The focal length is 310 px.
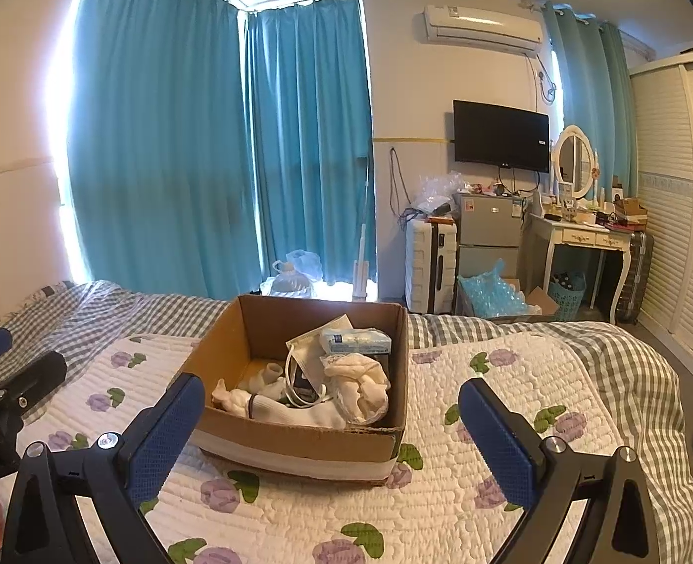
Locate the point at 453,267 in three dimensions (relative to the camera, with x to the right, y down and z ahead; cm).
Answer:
(63.1, -8.7, 172.3)

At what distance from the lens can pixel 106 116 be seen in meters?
0.82

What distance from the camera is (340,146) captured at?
204.8 cm

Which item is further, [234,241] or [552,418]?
[234,241]

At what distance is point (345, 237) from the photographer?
226.0 cm

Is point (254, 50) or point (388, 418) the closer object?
point (388, 418)

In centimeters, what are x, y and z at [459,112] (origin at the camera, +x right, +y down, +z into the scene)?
(75.2, -111.1, 168.7)

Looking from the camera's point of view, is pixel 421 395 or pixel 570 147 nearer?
pixel 421 395

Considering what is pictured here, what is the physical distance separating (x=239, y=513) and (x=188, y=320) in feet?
1.36

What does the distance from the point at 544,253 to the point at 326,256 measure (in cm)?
155.5

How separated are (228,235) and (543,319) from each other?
1.93 metres

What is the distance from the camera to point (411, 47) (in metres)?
1.65

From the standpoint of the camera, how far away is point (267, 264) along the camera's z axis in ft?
7.72

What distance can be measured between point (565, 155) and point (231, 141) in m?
2.33

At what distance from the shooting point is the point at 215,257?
1756mm

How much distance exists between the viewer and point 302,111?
197.4 cm

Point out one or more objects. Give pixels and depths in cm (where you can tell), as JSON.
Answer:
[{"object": "louvred wardrobe", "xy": [680, 203]}, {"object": "white dressing table", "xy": [581, 243], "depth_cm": 147.0}, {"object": "small grey fridge", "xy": [488, 233], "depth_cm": 165.0}, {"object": "white suitcase", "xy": [430, 265], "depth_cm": 174.6}, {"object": "black TV", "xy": [501, 135], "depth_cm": 169.4}, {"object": "air conditioner", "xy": [482, 25]}]

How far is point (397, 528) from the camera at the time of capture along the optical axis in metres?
0.21
